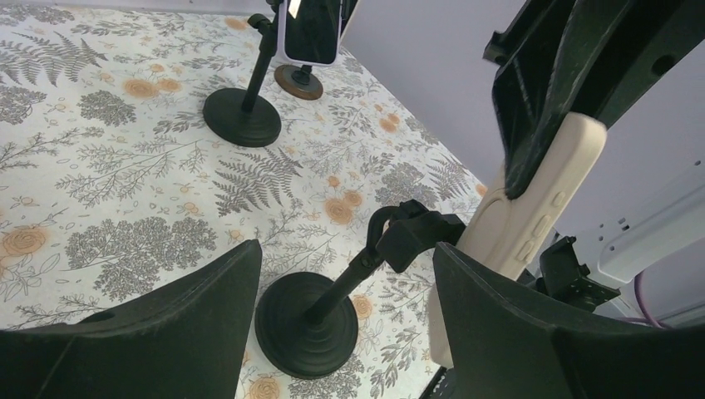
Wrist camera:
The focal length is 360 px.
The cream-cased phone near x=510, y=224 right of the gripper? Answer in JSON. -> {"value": true}
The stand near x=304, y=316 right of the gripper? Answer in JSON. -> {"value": false}
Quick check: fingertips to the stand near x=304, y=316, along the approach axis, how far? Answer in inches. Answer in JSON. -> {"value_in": 2.7}
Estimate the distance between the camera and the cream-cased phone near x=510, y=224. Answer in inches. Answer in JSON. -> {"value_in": 7.1}
